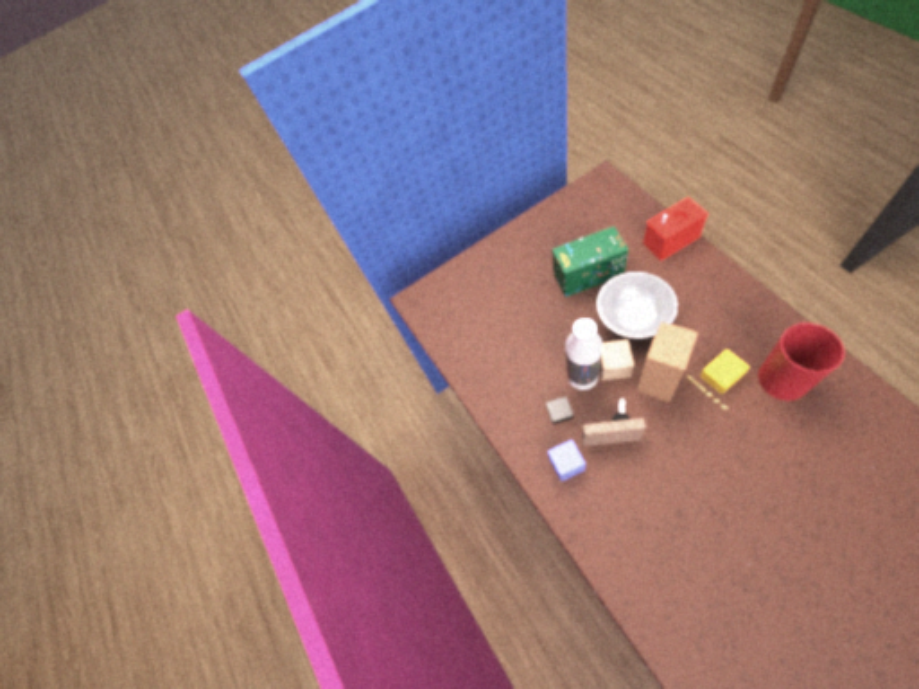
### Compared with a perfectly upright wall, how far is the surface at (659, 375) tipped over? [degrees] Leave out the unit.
0

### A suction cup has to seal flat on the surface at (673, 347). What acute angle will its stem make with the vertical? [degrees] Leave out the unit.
0

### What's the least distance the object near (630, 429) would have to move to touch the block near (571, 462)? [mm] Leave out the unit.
17

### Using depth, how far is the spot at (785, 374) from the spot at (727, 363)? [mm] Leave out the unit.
85

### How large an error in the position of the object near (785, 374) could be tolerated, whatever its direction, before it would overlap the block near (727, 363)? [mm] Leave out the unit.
18

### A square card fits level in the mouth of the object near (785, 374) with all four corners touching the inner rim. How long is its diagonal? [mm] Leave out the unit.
71

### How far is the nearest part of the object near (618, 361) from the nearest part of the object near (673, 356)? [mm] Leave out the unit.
16

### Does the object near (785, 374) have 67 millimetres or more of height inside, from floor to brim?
Yep

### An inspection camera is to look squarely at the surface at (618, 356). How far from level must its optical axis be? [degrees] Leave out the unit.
89

